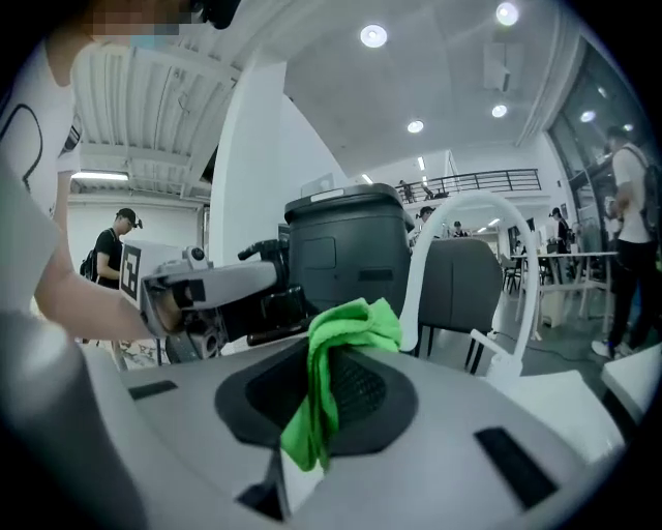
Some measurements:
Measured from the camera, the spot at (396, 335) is 9.7 cm away.
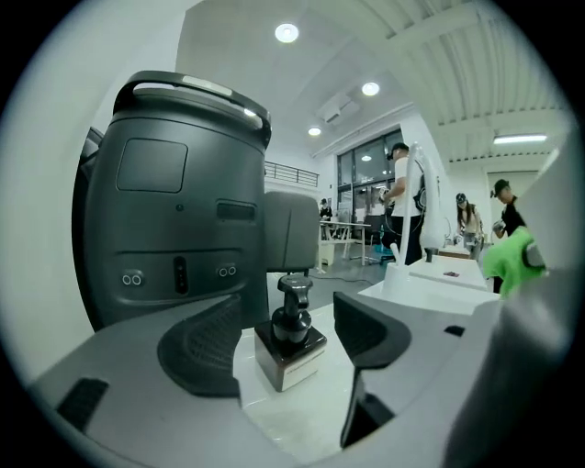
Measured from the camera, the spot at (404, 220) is 28.4 cm away.
